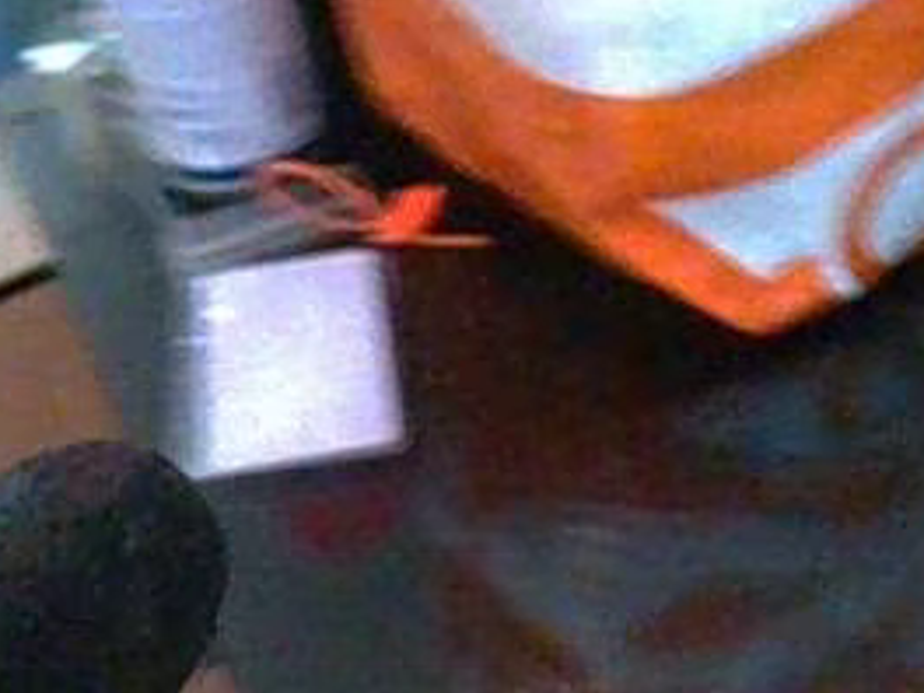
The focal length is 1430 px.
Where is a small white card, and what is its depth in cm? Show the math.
Position in the image: (292, 355)
Edge pixels: (189, 375), (394, 348)
Size in the image = sqrt((394 - 189)^2 + (375 - 348)^2) = 207 px
Real size: about 5.7 cm
Distance from the camera = focal length * real size / size in the image = 1430 * 5.7 / 207 = 39.4 cm
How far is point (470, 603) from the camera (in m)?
0.339
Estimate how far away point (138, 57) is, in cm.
41.8
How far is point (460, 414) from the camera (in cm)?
37.9
